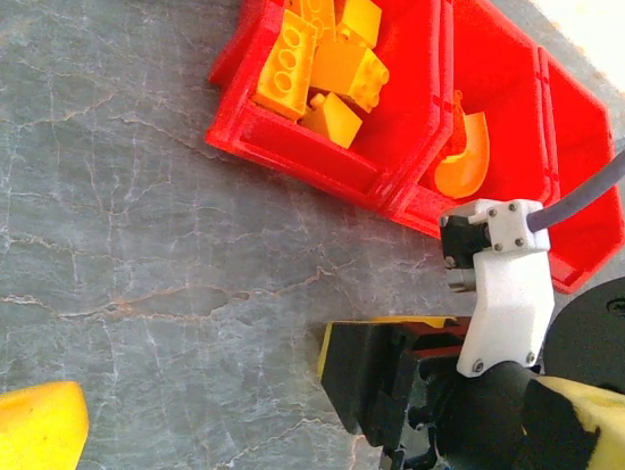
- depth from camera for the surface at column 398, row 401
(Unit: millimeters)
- Estimated at 191 millimeters.
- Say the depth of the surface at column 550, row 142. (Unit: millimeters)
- It's about 343 millimeters away.
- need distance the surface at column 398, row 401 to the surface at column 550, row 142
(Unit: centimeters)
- Close to 25.2 centimeters.
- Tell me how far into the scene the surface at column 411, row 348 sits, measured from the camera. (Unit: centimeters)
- It's about 20.1 centimeters away.
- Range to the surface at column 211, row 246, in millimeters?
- That's 249 millimeters.
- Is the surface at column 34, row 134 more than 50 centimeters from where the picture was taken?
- no
